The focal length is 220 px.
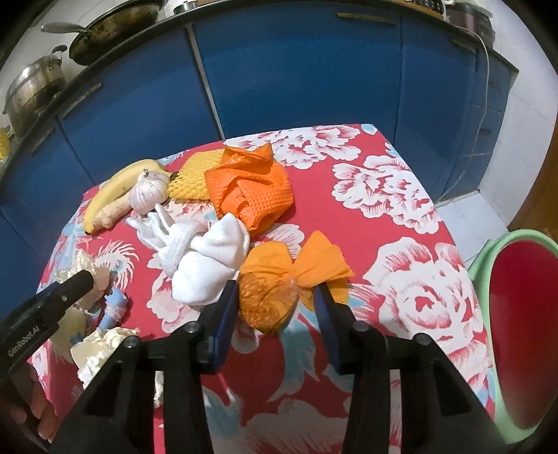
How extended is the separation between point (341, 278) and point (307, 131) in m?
0.220

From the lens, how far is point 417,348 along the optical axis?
0.060 metres

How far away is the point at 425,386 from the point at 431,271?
10.0 cm

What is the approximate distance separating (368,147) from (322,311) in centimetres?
20.8

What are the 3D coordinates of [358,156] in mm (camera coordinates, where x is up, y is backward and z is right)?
(83, -216, 90)

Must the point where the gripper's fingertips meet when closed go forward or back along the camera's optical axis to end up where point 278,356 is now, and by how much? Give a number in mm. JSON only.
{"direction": "back", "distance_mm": 21}

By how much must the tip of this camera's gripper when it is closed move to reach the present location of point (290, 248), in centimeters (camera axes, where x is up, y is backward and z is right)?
(2.4, -2.5, 0.8)

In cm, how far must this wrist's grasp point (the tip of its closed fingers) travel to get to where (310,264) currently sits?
2.5

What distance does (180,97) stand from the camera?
0.345 meters

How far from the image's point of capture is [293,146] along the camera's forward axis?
0.813 ft

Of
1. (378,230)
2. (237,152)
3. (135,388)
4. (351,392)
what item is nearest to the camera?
(135,388)

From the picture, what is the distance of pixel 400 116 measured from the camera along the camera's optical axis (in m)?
0.456

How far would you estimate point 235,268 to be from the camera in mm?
136

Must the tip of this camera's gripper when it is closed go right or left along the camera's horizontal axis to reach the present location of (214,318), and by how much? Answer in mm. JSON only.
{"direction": "left", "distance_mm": 29}

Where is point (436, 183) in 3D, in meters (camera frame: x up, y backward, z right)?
(0.198, -0.695, 0.662)

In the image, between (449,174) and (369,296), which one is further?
(449,174)

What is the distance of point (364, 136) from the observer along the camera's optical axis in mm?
245

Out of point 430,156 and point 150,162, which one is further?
point 430,156

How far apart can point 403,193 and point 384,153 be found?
0.228 ft

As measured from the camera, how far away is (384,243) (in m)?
0.142

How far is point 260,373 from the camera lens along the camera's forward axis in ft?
0.335

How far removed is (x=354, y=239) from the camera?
0.492 feet

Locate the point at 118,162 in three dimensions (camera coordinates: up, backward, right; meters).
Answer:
(0.170, -0.399, -0.391)

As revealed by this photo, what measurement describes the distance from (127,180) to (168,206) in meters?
0.102

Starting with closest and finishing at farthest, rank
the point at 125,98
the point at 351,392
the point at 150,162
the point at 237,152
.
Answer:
the point at 351,392 < the point at 237,152 < the point at 150,162 < the point at 125,98

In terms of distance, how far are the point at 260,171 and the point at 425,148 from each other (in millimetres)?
662

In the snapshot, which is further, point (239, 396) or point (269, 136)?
point (269, 136)
